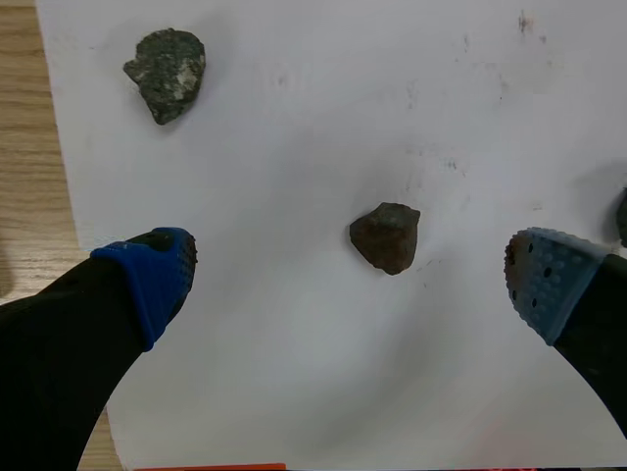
Tell me the x, y and z of the dark brown mineral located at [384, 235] as seen from the camera, in inches, with x right, y down, z forward.
=> (0.9, -0.1, 5.2)
